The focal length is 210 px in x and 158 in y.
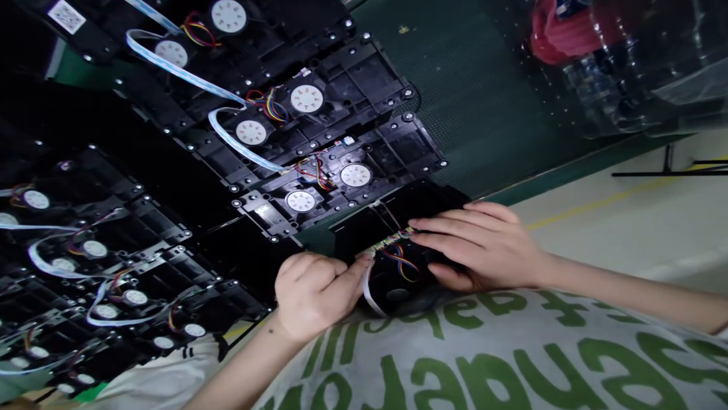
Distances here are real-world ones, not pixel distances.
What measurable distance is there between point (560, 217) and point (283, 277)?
1426 mm

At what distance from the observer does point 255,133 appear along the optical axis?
162 mm

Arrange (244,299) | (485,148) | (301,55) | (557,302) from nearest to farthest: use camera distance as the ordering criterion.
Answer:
(557,302), (301,55), (244,299), (485,148)

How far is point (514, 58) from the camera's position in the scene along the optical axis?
0.885ft

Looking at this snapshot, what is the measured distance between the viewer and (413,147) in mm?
186

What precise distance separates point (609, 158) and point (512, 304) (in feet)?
1.207

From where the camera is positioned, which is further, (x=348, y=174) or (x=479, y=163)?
(x=479, y=163)

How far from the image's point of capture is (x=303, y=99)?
0.149m

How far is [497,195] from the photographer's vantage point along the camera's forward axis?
0.338 m

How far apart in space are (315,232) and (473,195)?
29.3 centimetres

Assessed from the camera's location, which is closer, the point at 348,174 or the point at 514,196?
the point at 348,174

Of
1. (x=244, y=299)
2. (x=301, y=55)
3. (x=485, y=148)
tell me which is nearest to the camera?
(x=301, y=55)

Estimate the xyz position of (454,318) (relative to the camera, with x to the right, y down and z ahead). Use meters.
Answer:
(0.056, 0.092, 0.135)

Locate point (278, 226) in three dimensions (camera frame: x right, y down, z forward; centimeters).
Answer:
(-9.2, 3.0, 22.9)

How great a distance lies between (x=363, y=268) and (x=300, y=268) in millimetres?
55

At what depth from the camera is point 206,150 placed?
0.198 m

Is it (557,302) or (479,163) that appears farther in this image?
(479,163)

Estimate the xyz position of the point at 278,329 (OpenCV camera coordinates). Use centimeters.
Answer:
(-7.5, 14.4, 19.3)

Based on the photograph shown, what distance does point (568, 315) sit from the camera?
0.120m

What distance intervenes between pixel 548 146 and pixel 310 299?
407 mm

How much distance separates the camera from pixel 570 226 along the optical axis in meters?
1.114

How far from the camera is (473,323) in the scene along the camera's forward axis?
128mm

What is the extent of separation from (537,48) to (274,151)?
0.350 m
